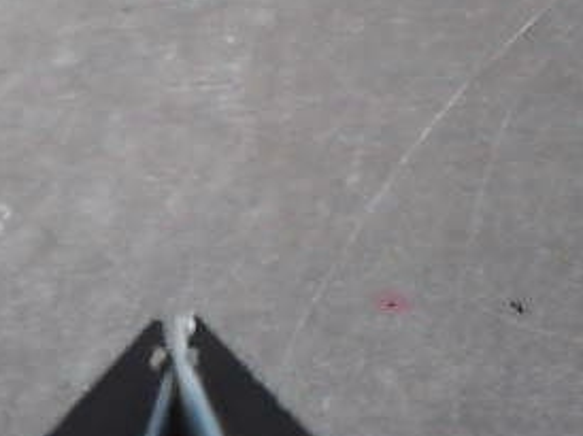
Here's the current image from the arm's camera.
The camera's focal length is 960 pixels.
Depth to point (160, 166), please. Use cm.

38.3 cm.

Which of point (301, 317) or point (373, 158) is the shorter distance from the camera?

Point (301, 317).

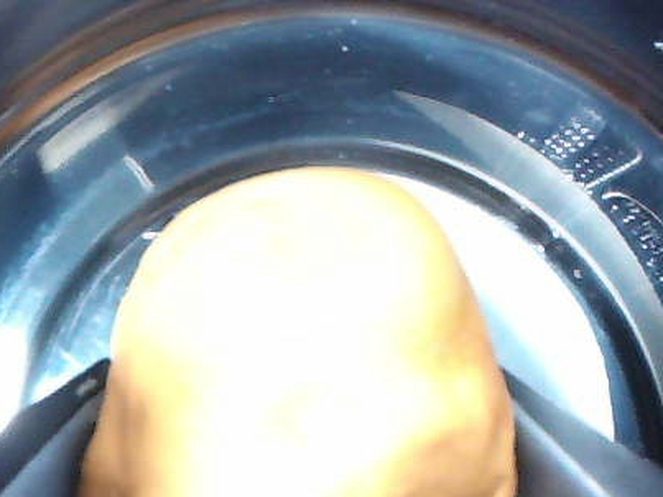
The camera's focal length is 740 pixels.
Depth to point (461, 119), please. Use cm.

16.4 cm.

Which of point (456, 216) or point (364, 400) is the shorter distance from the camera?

Point (364, 400).

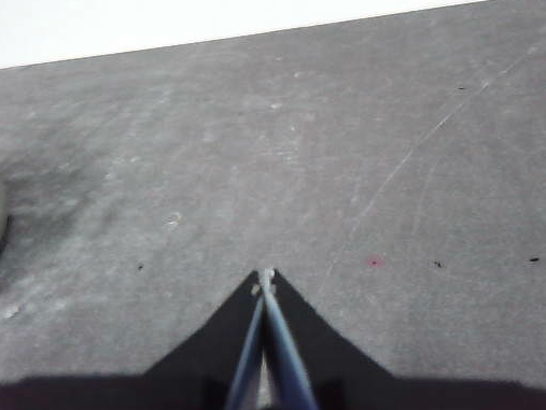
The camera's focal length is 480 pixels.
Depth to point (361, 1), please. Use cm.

71.4 cm.

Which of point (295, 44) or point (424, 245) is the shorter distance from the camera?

Point (424, 245).

